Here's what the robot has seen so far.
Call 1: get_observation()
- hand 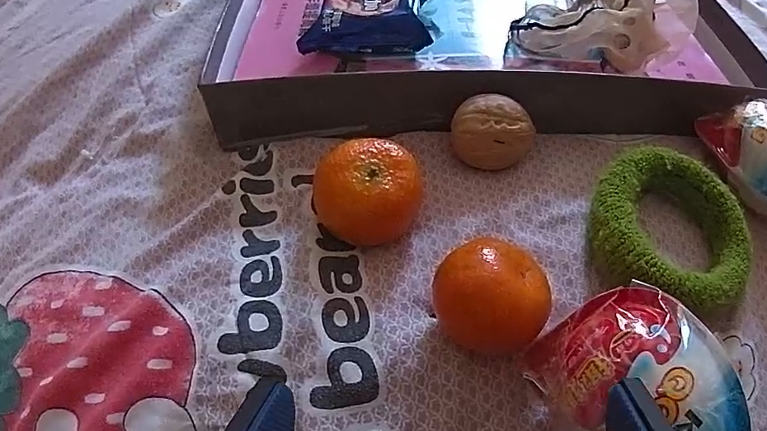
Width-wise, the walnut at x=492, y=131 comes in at 35 mm.
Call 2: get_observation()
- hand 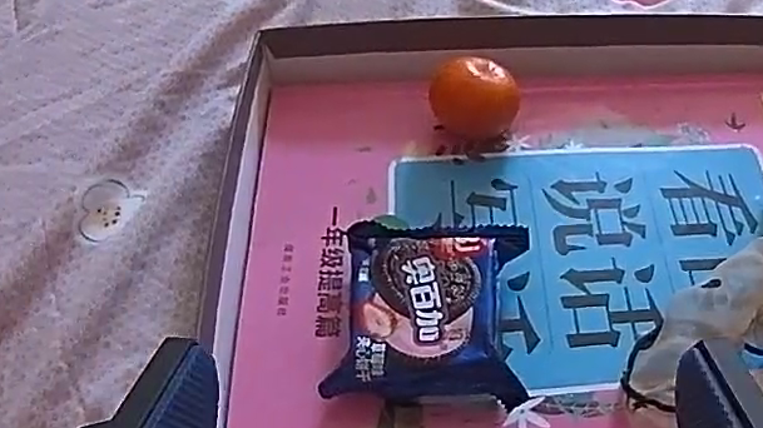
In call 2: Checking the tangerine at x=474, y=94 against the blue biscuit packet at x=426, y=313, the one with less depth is the blue biscuit packet.
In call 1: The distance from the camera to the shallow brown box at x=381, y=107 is 211 mm.
